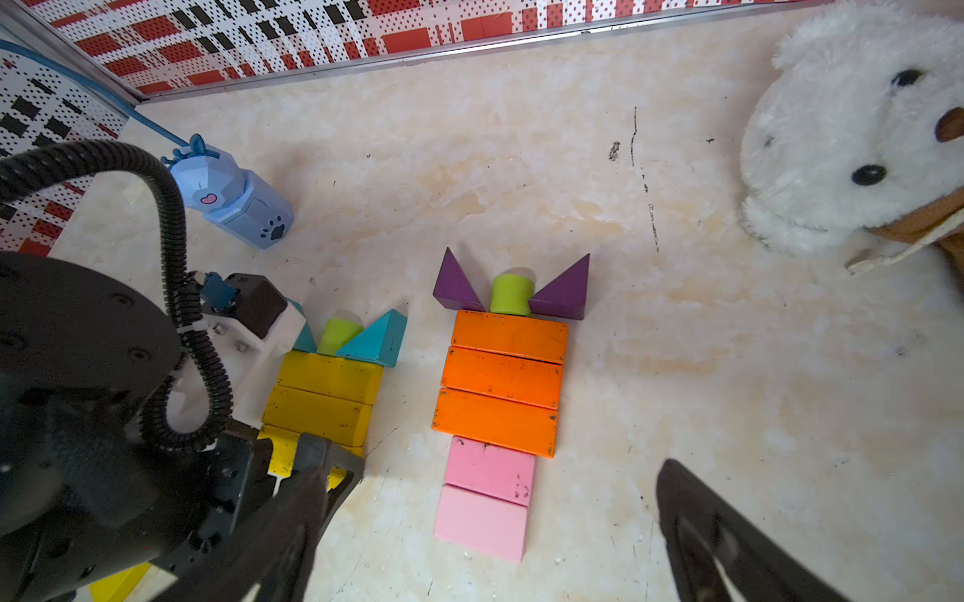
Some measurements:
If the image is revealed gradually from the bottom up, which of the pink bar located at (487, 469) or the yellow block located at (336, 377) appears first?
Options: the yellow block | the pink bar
the pink bar
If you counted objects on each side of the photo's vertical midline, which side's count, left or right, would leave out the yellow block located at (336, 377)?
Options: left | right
right
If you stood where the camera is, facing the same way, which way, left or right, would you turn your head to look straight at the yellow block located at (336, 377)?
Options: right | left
left
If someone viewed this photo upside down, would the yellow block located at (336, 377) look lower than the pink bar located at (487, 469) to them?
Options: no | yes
yes
